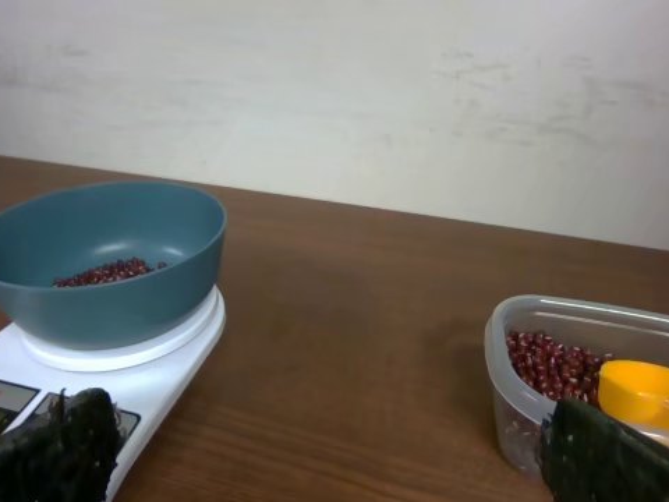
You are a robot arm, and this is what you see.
Q: At what distance from the camera does point (354, 184) appear?
A: 62.6 centimetres from the camera.
Q: Estimate how far from the lens point (659, 56) is.
A: About 47.4 centimetres from the camera.
Q: Relative to point (311, 301), how far back does point (470, 55) sit?
A: Close to 8.9 centimetres.
Q: Let me check the distance from point (659, 56) to point (470, 55).
A: About 19.5 centimetres, straight-line.
